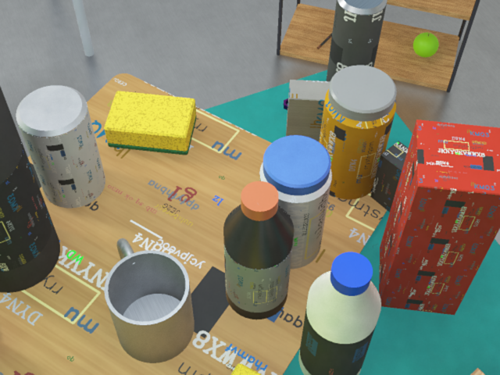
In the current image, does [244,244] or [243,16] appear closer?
[244,244]

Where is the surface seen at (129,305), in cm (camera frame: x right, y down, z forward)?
(-11.4, 11.1, 67.4)

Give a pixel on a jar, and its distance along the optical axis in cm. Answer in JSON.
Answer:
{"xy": [357, 127], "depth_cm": 66.0}

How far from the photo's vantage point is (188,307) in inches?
24.24

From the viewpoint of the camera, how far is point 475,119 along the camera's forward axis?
2038 millimetres

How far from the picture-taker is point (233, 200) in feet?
2.478

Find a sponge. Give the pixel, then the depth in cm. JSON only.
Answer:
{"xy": [151, 123], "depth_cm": 77.7}

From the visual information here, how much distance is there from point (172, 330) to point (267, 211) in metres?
0.139

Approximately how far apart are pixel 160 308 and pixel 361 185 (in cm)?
23.8

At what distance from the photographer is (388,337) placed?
2.179 feet

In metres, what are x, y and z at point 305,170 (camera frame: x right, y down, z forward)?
(0.047, -0.014, 0.605)

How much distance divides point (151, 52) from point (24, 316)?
1617 mm

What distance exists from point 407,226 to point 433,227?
2.1 centimetres

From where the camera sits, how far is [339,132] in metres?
0.675

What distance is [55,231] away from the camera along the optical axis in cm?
70.1

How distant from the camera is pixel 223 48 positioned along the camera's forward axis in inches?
87.00

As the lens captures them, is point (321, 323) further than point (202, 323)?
No

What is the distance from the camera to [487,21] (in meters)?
2.295

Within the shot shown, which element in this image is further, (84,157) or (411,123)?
(411,123)
